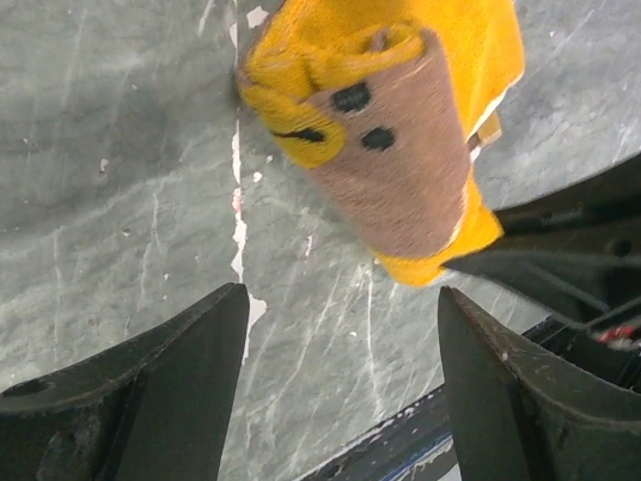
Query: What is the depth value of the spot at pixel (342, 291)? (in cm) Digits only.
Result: 27.2
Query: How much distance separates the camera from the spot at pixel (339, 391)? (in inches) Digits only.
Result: 12.1
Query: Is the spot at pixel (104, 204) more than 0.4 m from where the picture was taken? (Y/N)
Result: N
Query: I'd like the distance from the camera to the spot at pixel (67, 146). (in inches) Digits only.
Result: 6.5
